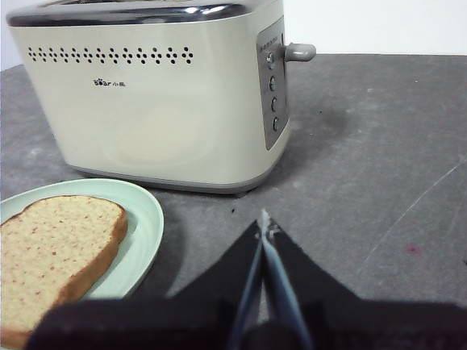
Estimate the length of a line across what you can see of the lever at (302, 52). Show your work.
Physical span ≈ 3.0 cm
Edge pixels: (284, 52), (315, 52)
Span in pixels = 315 − 284 = 31 px
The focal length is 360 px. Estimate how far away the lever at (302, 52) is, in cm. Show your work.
Depth = focal length × physical span / span in pixels = 360 × 3.0 / 31 = 34.8 cm
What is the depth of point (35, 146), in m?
0.496
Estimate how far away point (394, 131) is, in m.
0.452
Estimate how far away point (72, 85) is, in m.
0.328
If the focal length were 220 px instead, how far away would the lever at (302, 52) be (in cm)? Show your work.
Depth = focal length × physical span / span in pixels = 220 × 3.0 / 31 = 21.3 cm
